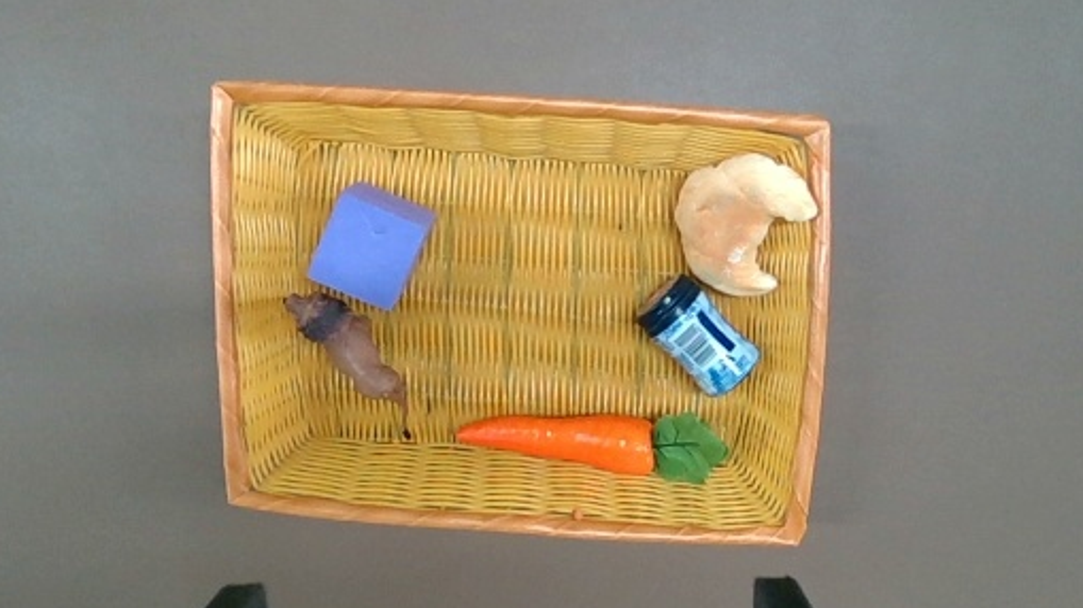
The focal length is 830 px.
Out of the purple cube near (377, 230) and the brown basket near (552, 194), the wider one in real life is the brown basket.
The purple cube near (377, 230) lies, in relation to the brown basket near (552, 194), on the left side of it in the image.
